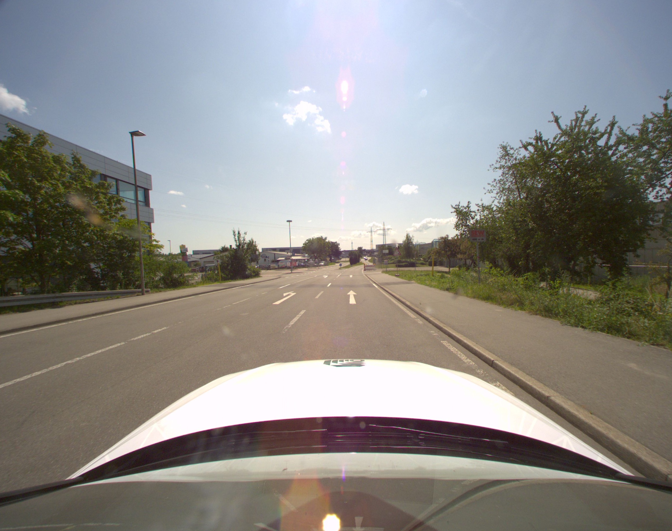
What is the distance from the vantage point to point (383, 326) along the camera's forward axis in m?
6.09

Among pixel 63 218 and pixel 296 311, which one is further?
pixel 63 218

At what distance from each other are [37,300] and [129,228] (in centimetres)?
623

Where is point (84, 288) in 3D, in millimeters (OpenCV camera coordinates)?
(-11591, 1077, 11358)

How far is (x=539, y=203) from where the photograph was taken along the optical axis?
932 centimetres

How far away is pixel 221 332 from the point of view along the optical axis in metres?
5.87

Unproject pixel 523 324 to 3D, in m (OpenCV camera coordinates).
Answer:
(3.94, 1.29, 5.43)

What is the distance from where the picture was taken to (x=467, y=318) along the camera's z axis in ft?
20.7

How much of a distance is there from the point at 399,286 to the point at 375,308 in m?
6.64

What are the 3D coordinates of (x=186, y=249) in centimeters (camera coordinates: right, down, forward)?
(-4204, -381, 6837)

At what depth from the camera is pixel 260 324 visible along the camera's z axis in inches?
258

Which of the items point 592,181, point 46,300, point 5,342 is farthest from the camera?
point 46,300

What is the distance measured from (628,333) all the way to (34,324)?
1339 centimetres

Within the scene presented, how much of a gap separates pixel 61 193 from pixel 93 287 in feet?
14.6

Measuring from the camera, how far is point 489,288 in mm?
9070

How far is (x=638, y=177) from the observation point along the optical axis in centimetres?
1034

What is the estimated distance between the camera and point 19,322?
695cm

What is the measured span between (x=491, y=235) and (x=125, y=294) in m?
19.3

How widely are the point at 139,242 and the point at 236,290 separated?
6338 mm

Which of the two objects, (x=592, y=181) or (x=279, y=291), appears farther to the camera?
(x=279, y=291)

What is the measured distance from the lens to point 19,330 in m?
6.32

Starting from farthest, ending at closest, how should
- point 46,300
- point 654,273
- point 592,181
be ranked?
point 654,273 > point 46,300 > point 592,181

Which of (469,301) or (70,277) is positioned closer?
(469,301)
